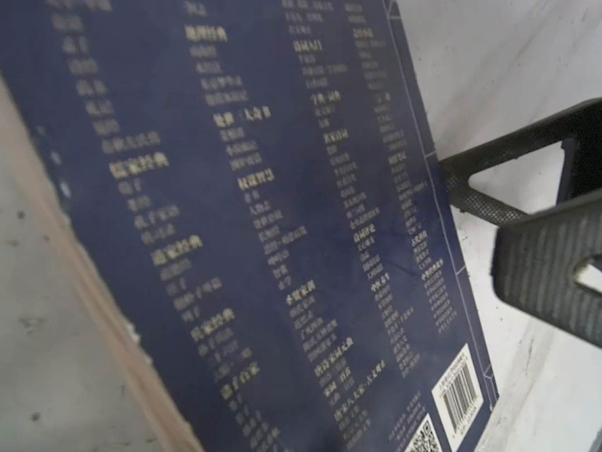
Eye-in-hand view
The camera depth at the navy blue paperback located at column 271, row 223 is 0.100 m.
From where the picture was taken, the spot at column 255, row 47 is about 0.105 m away.
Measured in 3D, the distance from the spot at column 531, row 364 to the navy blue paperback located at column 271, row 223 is 0.195 m.
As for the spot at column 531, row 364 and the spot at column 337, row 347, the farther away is the spot at column 531, row 364.
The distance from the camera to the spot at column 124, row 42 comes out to 0.085 m.
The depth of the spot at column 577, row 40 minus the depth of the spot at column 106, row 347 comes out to 0.150 m.
